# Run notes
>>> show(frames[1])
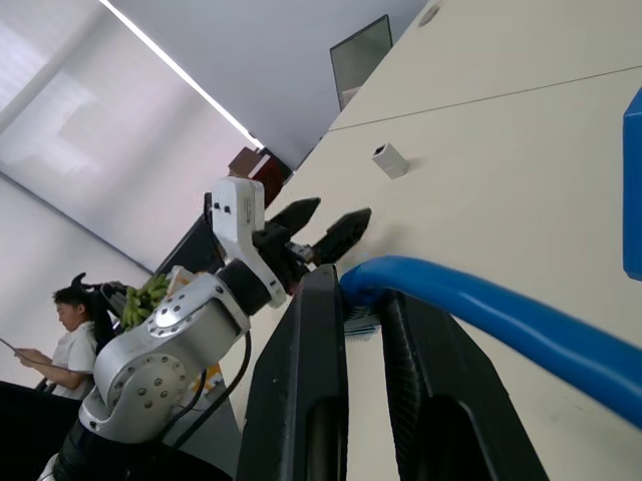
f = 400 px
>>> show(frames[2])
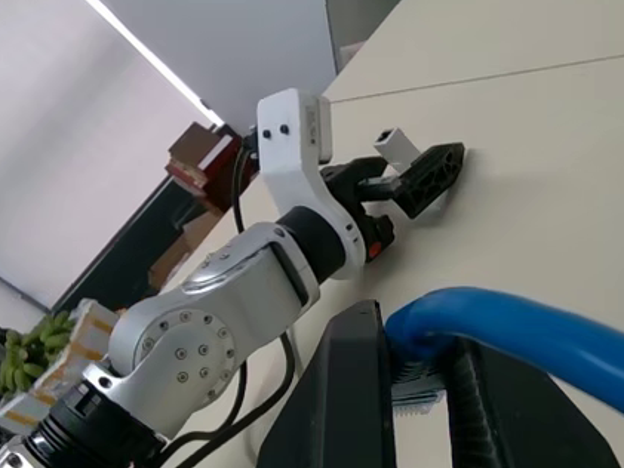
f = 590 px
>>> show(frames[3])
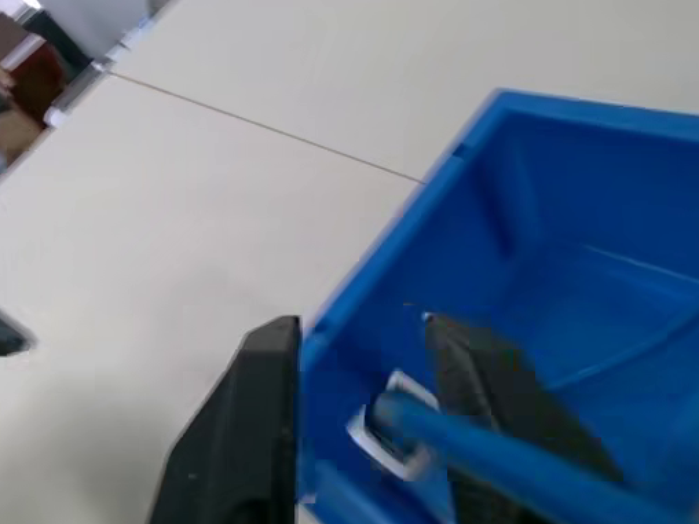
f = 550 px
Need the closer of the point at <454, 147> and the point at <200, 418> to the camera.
The point at <200, 418>
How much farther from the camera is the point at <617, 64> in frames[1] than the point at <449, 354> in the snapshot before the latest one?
19.9 centimetres
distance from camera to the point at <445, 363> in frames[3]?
About 8.3 centimetres
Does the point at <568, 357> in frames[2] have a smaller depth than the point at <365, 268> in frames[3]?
Yes
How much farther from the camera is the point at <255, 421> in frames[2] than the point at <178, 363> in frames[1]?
9.9 centimetres
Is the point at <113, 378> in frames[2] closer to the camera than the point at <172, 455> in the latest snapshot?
No
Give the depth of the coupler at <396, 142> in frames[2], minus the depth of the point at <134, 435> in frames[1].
14.4 centimetres
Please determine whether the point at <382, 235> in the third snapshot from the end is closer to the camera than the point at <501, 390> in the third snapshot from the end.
No
